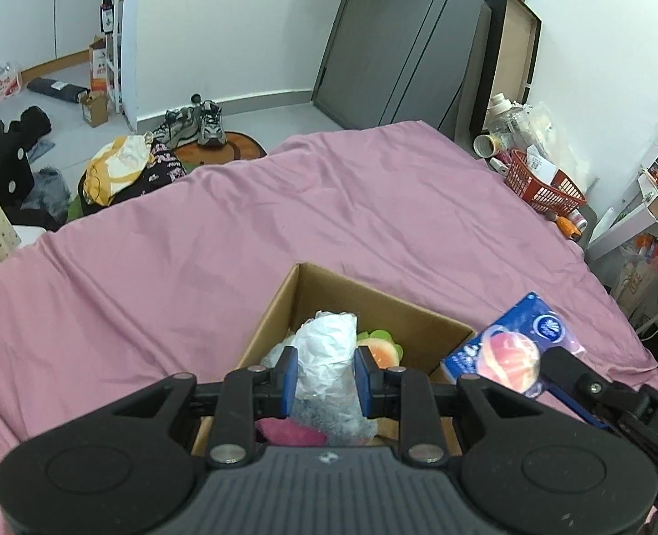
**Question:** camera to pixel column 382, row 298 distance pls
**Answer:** 0.249 m.

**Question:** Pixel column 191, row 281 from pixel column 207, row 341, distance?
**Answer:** 0.067 m.

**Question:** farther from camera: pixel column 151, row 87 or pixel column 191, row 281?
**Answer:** Pixel column 151, row 87.

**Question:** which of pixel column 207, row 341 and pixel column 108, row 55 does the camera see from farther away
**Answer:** Pixel column 108, row 55.

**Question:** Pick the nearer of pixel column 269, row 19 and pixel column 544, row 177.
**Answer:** Pixel column 544, row 177.

